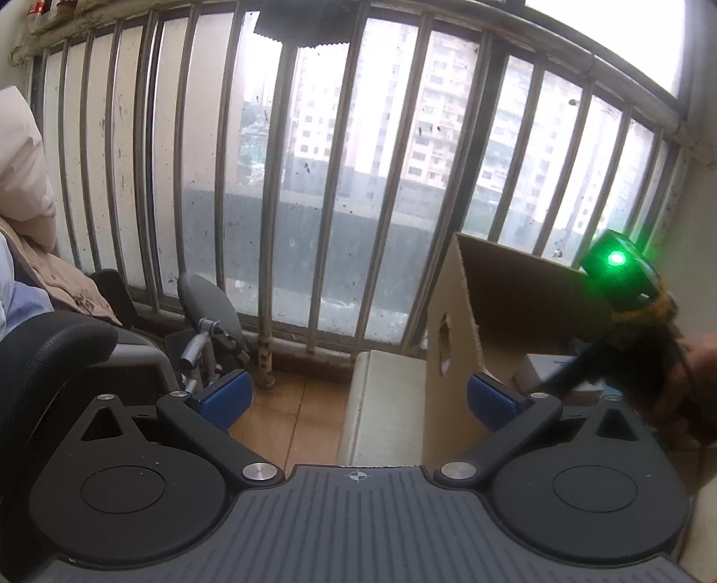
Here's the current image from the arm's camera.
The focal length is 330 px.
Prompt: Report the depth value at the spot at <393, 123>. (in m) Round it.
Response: 0.59 metres

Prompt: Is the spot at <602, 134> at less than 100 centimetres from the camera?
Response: yes

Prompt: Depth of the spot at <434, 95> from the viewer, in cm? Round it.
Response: 57 centimetres

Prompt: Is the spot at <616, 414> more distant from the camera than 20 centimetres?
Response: no

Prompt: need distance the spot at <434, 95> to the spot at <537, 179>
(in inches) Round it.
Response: 12 inches

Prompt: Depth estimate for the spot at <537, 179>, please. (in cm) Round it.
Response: 64 centimetres

